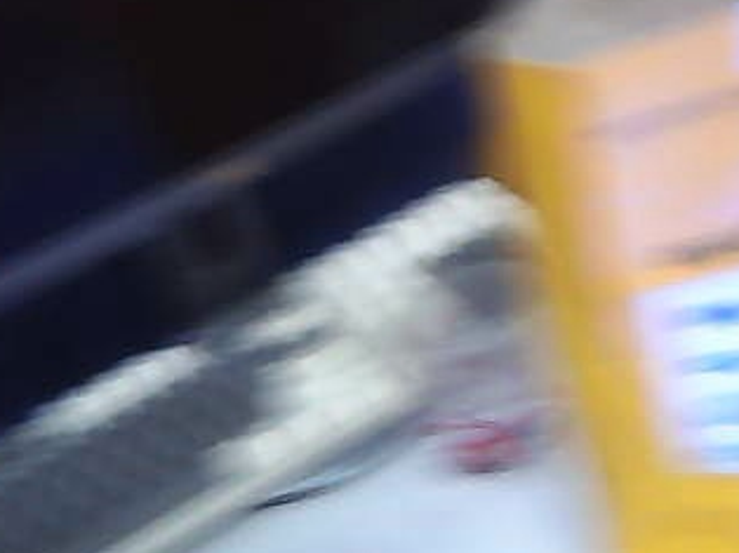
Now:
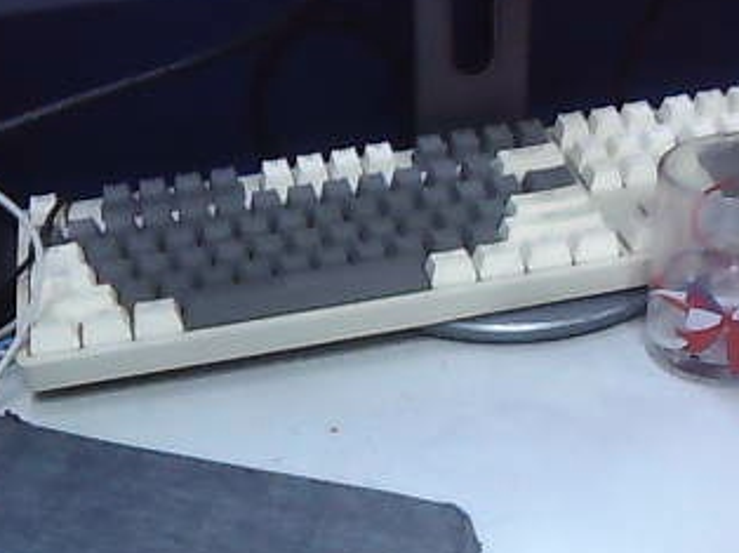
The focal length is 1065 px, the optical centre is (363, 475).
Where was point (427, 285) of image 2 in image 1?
[255, 471]
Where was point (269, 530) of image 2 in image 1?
out of view
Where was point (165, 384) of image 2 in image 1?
out of view
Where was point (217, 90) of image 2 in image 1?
[6, 347]
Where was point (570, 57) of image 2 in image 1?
[295, 214]
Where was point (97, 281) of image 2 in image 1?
out of view
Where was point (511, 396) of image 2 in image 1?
[347, 543]
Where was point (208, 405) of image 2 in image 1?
out of view
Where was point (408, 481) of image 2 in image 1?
out of view
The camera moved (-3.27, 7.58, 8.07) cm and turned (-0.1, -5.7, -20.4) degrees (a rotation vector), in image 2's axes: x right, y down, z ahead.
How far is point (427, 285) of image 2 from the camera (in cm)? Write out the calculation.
Same point in image 1: (255, 471)
Lens distortion: small
With the camera's turn undone = (255, 471) rotated by (0.1, 5.7, 20.4) degrees = (368, 451)
Disparity in y = 451 - 285 = 166 px
Pixels from centre = 451 - 475 = -24 px
Depth = (focal length * move down - pixels from centre * move ahead) / disparity = (1065 * 7.58 - (-24) * 8.07) / 166 = (8072.7 - (-193.68)) / 166 = 8266.38 / 166 = 49.8 cm
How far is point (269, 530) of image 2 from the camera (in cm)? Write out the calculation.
Same point in image 1: out of view, so can't triangulate
Estimated depth ≈ 38.8 cm
